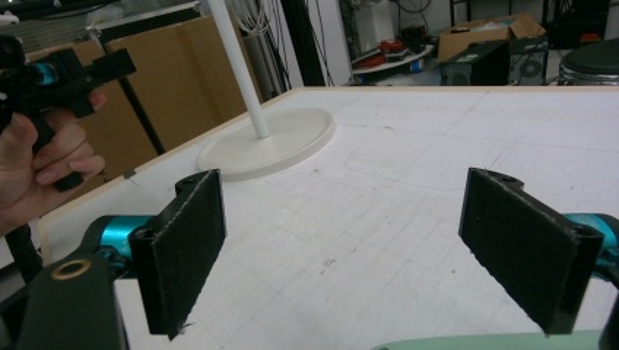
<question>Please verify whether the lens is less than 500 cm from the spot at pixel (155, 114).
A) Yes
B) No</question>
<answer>A) Yes</answer>
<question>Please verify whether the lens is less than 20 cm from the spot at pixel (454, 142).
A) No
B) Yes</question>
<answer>A) No</answer>
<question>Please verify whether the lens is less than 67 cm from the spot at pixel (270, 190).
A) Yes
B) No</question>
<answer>A) Yes</answer>
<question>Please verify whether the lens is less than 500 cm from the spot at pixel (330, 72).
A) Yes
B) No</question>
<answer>A) Yes</answer>
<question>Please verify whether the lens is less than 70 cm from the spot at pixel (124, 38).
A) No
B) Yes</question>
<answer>A) No</answer>
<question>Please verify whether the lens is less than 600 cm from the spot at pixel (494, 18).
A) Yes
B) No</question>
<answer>A) Yes</answer>
